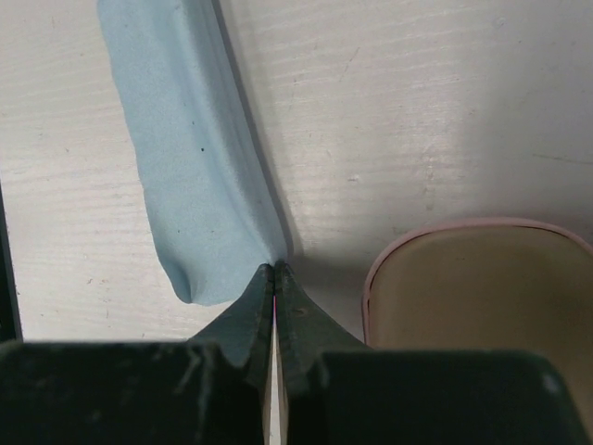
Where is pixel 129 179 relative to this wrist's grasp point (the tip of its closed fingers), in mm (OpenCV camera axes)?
(-68, -38, 31)

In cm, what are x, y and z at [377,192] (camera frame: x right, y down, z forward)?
(2.6, -1.0, 13.4)

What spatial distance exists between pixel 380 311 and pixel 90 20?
177mm

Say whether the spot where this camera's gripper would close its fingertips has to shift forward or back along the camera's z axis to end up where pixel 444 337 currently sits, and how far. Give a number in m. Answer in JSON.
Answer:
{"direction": "back", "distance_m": 0.042}

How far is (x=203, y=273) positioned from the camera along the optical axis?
0.166 metres

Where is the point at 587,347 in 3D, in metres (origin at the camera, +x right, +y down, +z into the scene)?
(0.071, 0.030, 0.100)

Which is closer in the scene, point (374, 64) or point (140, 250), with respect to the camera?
point (374, 64)

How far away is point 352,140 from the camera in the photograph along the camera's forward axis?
13.5cm

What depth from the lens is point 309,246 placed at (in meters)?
0.148

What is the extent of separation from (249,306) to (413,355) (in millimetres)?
70

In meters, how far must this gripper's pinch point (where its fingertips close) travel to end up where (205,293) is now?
0.037

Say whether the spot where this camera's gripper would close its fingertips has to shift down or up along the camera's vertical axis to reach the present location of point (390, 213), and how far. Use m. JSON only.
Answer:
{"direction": "up", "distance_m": 0.021}

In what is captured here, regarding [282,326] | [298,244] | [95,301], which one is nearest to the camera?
[282,326]

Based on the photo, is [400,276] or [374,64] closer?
[400,276]

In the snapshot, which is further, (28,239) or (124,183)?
(28,239)

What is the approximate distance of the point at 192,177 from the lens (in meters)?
0.161

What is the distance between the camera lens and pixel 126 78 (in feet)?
0.557

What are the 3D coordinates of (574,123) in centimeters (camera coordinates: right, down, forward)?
(7.4, -2.6, 11.0)

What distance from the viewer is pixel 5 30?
7.93 inches

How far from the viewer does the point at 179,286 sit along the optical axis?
6.74 inches

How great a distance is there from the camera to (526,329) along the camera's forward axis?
10.2 centimetres

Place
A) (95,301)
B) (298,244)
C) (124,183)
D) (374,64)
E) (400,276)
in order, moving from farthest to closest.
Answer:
(95,301), (124,183), (298,244), (374,64), (400,276)

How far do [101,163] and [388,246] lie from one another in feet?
0.456

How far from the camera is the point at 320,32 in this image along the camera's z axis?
134mm

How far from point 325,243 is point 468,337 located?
5.7 cm

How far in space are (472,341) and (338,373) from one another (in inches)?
3.44

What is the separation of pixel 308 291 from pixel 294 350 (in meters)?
0.078
